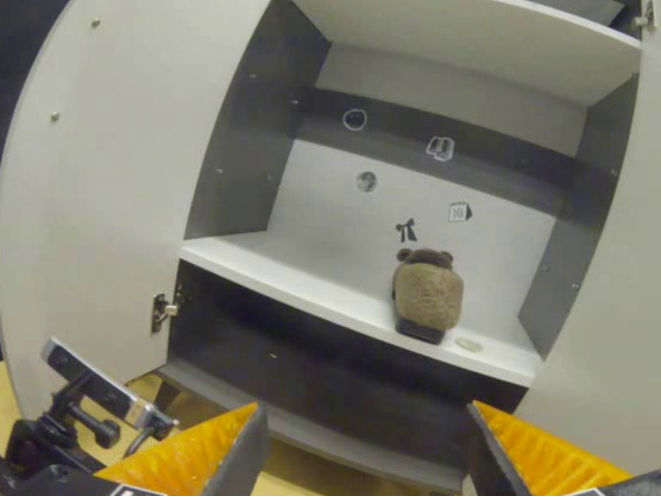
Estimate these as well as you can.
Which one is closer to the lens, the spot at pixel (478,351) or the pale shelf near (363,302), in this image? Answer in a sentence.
The spot at pixel (478,351) is closest.
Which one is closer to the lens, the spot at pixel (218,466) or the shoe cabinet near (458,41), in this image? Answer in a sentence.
The spot at pixel (218,466) is closest.
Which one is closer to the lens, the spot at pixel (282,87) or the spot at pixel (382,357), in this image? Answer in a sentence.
The spot at pixel (282,87) is closest.
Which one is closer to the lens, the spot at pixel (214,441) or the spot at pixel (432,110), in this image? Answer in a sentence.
The spot at pixel (214,441) is closest.
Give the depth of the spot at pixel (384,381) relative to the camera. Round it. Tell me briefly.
Approximately 0.61 m.
